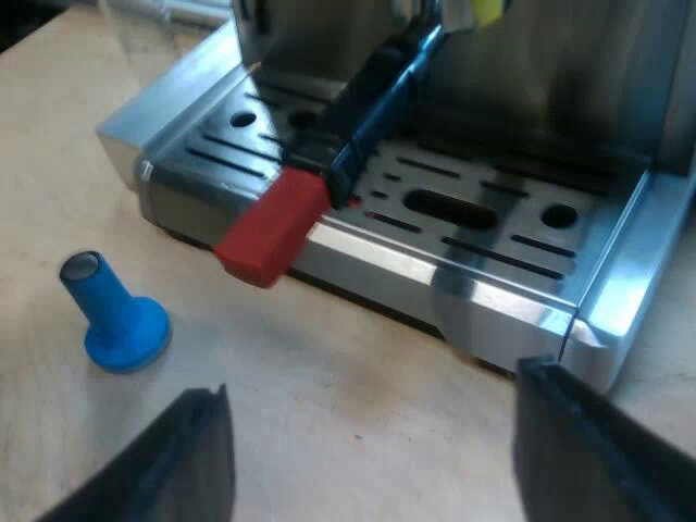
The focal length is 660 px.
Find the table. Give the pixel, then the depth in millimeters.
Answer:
(359, 381), 372 millimeters

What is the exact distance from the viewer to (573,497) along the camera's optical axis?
94 mm

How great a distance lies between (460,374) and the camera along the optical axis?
1.197ft

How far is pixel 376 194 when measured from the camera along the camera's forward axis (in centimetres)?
38.6

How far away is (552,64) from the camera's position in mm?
363

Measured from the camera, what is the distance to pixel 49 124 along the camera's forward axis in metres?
0.59

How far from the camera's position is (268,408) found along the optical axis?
37.0cm

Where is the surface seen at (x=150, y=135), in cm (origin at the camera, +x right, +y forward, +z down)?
(-14.4, 46.5, -9.6)

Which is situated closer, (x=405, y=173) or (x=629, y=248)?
(x=629, y=248)

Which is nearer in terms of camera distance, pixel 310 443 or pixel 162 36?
pixel 310 443

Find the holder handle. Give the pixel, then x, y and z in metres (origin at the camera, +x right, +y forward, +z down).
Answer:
(370, 103), at (0.005, 0.268, -0.068)

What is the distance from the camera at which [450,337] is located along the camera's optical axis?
35.3cm

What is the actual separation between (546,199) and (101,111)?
0.41 metres

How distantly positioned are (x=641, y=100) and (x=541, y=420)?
11.51 inches

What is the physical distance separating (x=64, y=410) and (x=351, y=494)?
0.589 feet

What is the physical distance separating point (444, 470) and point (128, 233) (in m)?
0.29

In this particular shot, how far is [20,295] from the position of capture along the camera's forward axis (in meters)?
0.46

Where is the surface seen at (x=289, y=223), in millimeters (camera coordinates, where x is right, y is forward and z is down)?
(-25, 239, -18)

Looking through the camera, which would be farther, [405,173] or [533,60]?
[405,173]
